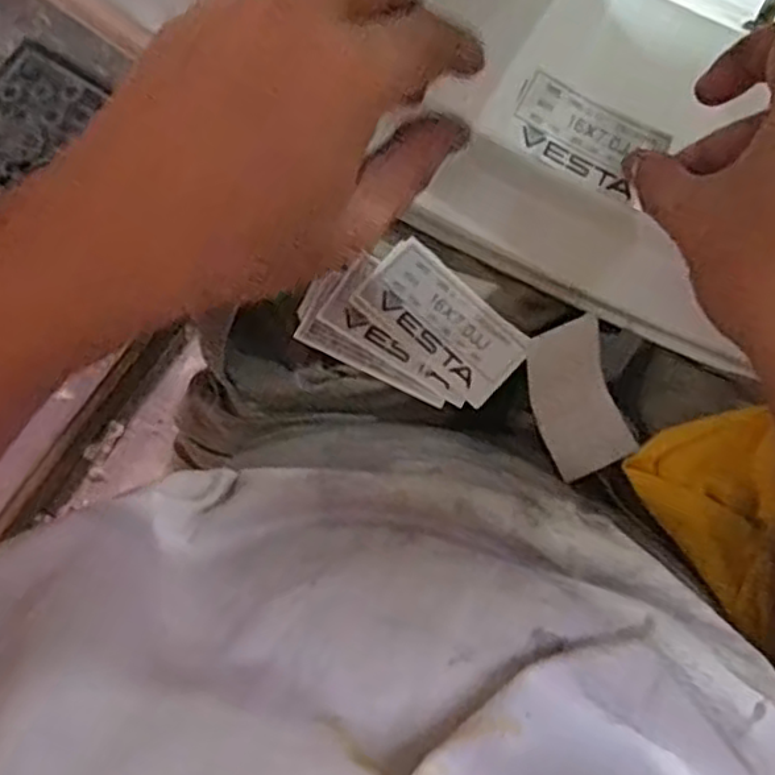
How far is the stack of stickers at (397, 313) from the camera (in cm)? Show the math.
Endpoints: (314, 281), (509, 376)
Actual size ≈ 9.6 cm
Size in the image = √((509 - 314)² + (376 - 281)²) = 217 px
Focal length ≈ 830 px
Distance from the camera = focal length × actual size / size in the image = 830 × 9.6 / 217 = 36.7 cm
